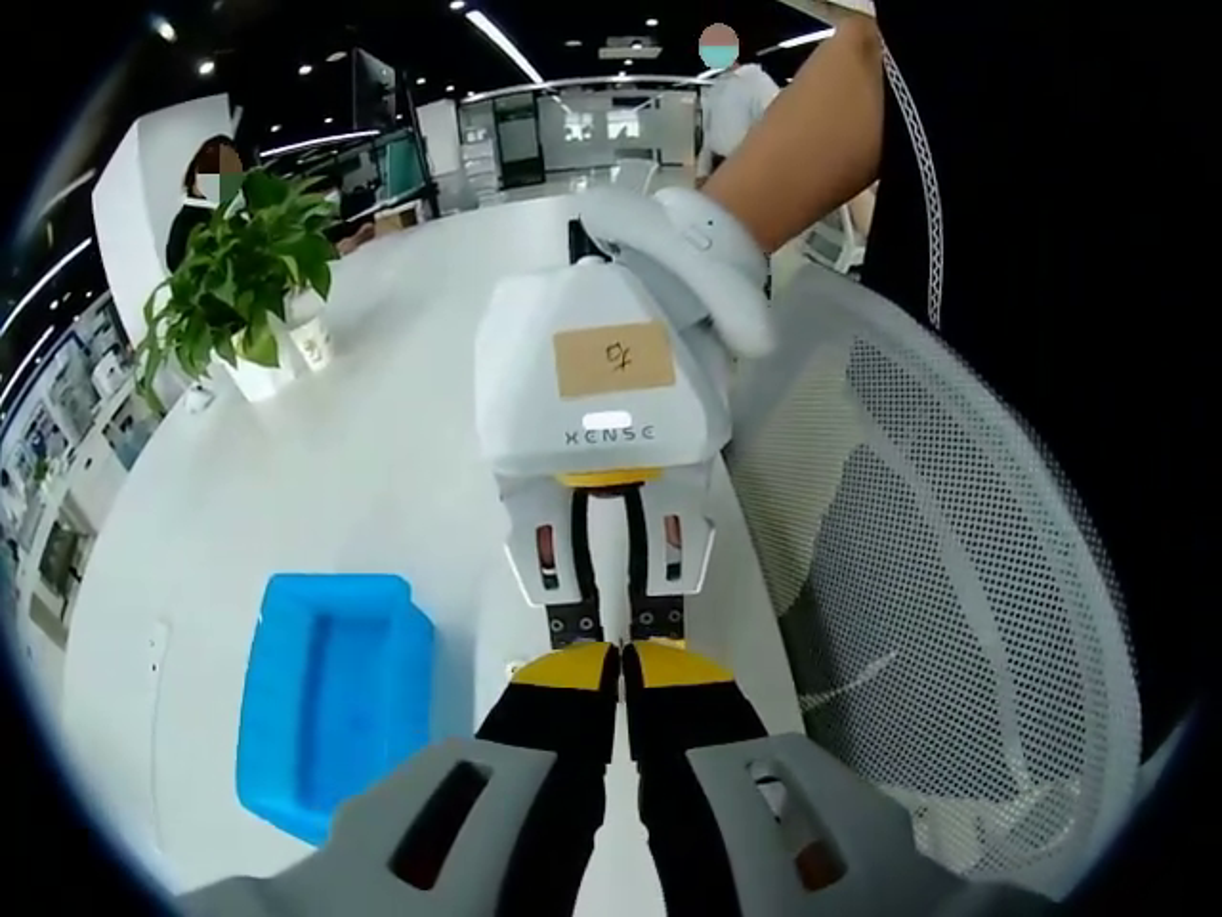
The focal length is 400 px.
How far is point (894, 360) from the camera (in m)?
0.204
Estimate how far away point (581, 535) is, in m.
0.161
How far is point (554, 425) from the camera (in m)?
0.085
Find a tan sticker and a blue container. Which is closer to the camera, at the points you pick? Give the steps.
Tan sticker: pixel (617, 358), depth: about 8.5 cm
Blue container: pixel (337, 696), depth: about 18.0 cm
Compare the depths: 8.5 < 18.0
Closer: tan sticker
